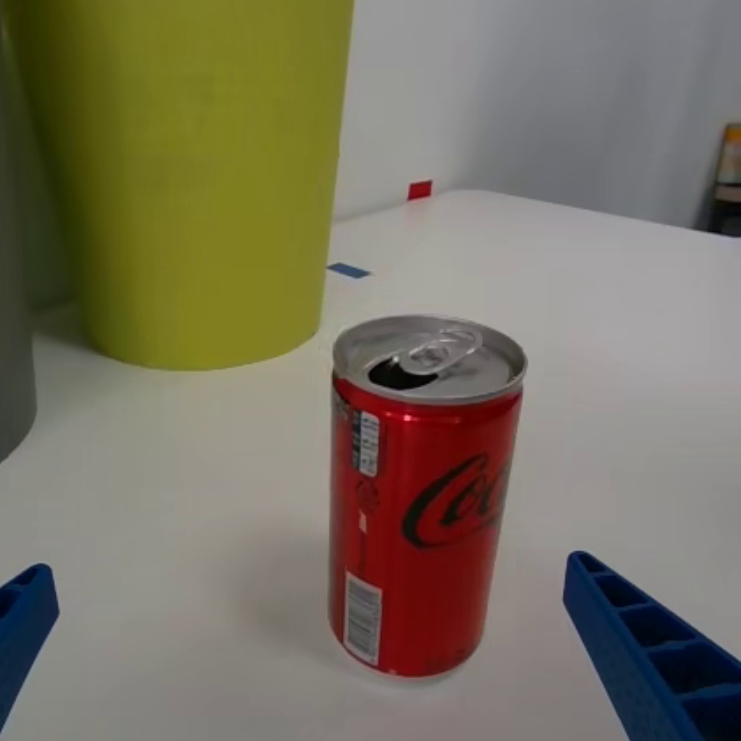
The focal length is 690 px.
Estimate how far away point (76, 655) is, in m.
0.22
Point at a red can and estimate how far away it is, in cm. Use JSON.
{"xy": [423, 435], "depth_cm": 17.2}
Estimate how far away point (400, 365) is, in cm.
18.6
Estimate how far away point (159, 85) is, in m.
0.32
